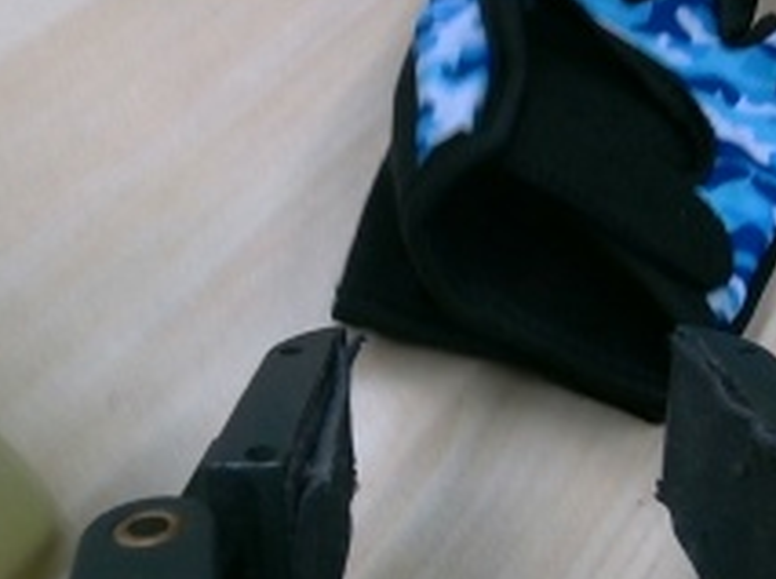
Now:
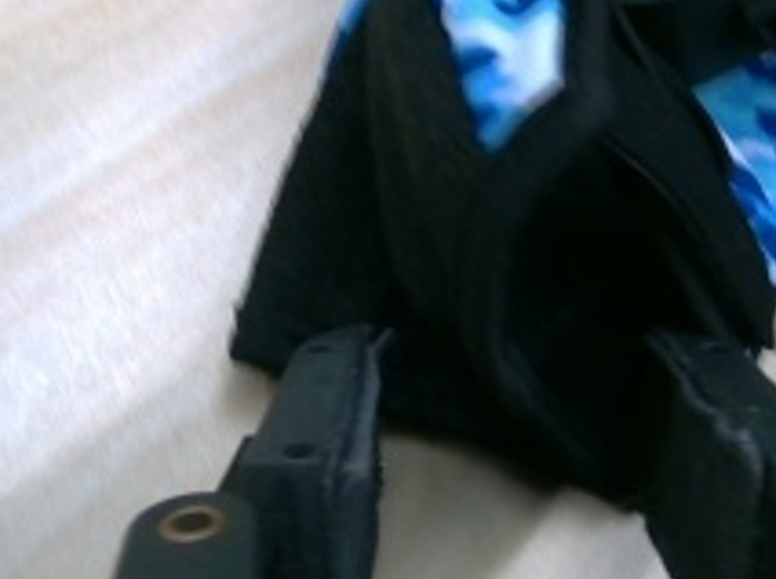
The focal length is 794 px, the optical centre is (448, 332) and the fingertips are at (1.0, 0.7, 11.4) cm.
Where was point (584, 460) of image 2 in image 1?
[617, 383]
